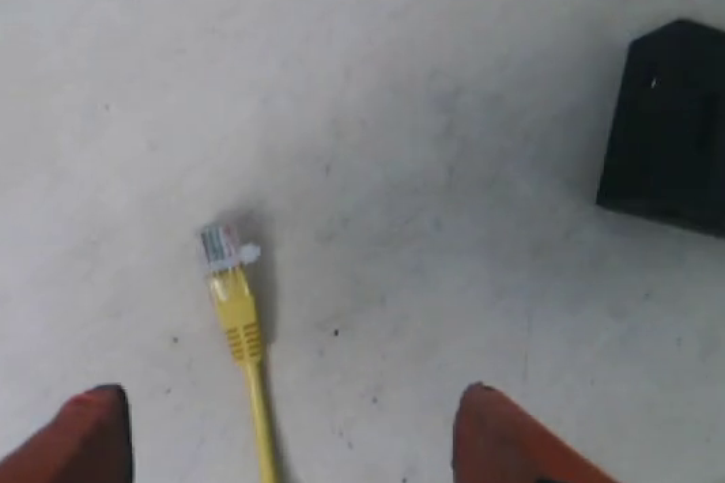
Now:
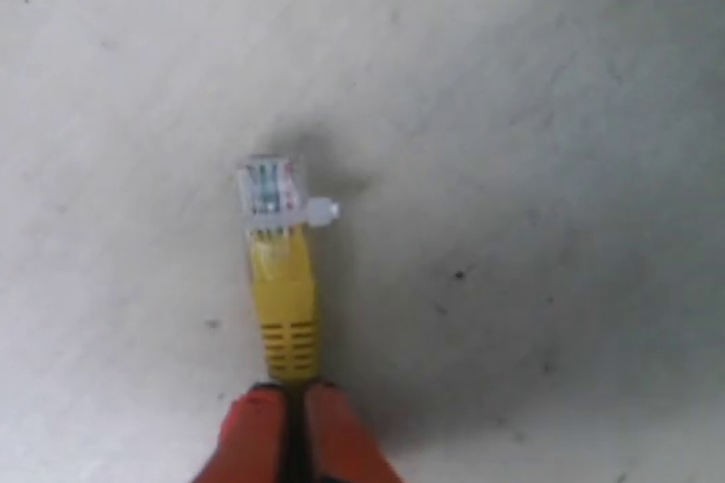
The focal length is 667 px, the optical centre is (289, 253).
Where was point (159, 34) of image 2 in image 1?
[185, 151]
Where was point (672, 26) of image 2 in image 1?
[470, 220]
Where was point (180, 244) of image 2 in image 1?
[166, 282]
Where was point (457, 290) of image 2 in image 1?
[332, 346]
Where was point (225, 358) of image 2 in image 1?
[177, 364]
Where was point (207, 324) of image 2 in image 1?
[172, 339]
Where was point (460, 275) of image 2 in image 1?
[336, 332]
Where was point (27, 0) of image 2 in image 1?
[105, 109]
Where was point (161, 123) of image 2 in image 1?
[172, 204]
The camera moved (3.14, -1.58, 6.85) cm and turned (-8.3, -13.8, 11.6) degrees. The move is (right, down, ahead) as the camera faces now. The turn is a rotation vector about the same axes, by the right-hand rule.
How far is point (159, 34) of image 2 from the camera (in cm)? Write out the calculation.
In image 1: (185, 151)
Lens distortion: small
Without the rotation = (185, 151) rotated by (8.3, 13.8, -11.6) degrees = (316, 59)
Disparity in x = 316 - 159 = 157 px
Pixels from centre = 316 - 289 = 27 px
Depth = (focal length * move right - pixels from centre * move ahead) / disparity = (667 * 3.14 - 27 * 6.85) / 157 = (2094.38 - 184.95) / 157 = 1909.43 / 157 = 12.2 cm
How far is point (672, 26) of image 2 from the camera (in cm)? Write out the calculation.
In image 1: (470, 220)
Lens distortion: small
Without the rotation = (470, 220) rotated by (8.3, 13.8, -11.6) degrees = (642, 55)
Disparity in x = 642 - 672 = -30 px
Pixels from centre = 642 - 289 = 353 px
Depth = (focal length * move right - pixels from centre * move ahead) / disparity = (667 * 3.14 - 353 * 6.85) / (-30) = (2094.38 - 2418.05) / (-30) = -323.67 / (-30) = 10.8 cm
